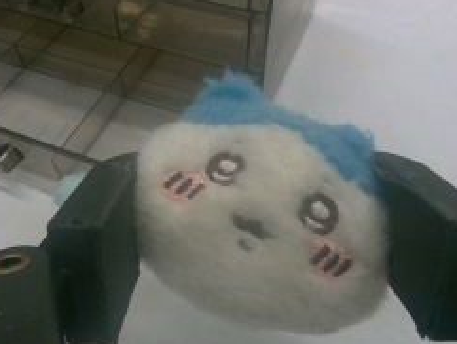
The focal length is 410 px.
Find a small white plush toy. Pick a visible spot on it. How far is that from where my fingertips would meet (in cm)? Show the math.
Where the fingertips would meet: at (257, 217), depth ~ 11.2 cm
Small white plush toy: at (262, 238), depth ~ 7.0 cm
Ahead = object depth - fingertip depth = 7.0 - 11.2 = -4.2 cm
Right of the fingertips ~ -0.3 cm
Down from the fingertips ~ 0.0 cm
Straight-line distance = sqrt(ahead**2 + right**2 + down**2) = sqrt((-4.2)**2 + (-0.3)**2 + 0.0**2) = 4.2 cm
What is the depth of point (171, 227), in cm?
7.3
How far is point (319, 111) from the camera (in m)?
0.243
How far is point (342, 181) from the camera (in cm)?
7.4
